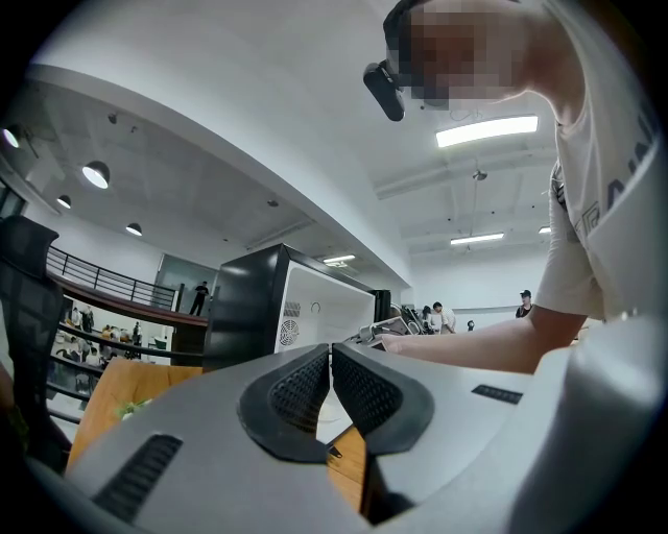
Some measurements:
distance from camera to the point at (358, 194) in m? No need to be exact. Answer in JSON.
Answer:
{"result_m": 2.3}
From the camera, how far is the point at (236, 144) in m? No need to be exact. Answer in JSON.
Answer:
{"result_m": 0.9}
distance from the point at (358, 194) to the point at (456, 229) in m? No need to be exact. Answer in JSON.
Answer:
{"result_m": 2.9}
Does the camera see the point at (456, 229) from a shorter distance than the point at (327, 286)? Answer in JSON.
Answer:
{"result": false}
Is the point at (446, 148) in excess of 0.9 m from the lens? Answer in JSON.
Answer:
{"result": true}
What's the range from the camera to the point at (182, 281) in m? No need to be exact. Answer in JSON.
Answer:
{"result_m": 3.5}
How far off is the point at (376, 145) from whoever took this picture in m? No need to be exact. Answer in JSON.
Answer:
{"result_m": 2.0}
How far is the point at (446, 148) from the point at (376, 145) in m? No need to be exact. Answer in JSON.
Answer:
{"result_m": 1.1}
